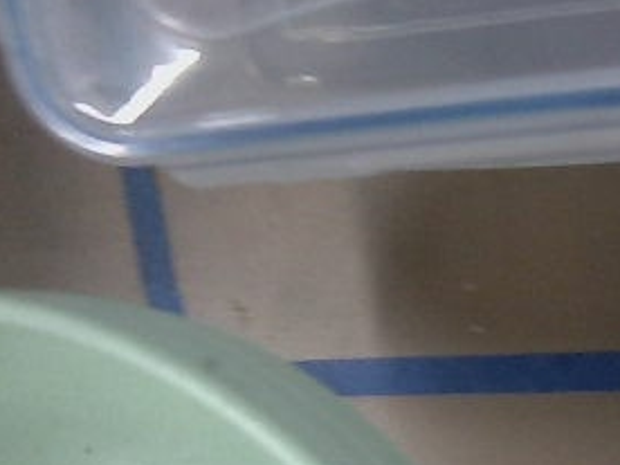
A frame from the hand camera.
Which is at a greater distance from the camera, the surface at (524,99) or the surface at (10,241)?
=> The surface at (10,241) is further.
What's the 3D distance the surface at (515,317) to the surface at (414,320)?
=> roughly 2.6 centimetres
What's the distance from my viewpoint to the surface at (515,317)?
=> About 24.9 centimetres from the camera.
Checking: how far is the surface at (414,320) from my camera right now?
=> 25.8 centimetres, roughly.
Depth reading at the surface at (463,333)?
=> That's 25.4 centimetres.
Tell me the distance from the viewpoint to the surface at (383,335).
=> 26.2 centimetres, roughly.
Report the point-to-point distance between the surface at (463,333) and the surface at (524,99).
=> Straight line: 10.1 centimetres.
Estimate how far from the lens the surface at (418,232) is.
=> The camera is 25.4 centimetres from the surface at (418,232).
